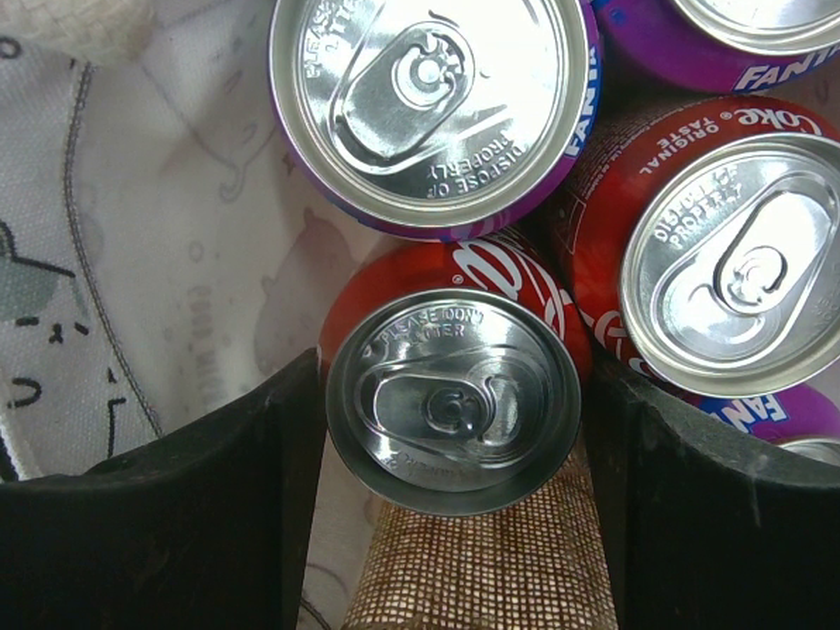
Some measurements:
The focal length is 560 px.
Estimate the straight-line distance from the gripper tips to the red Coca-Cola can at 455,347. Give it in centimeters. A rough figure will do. 4
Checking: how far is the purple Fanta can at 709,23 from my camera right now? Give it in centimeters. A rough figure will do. 9
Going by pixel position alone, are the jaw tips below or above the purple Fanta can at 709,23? below
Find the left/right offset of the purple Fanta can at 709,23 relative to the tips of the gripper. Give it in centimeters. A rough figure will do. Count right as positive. +4
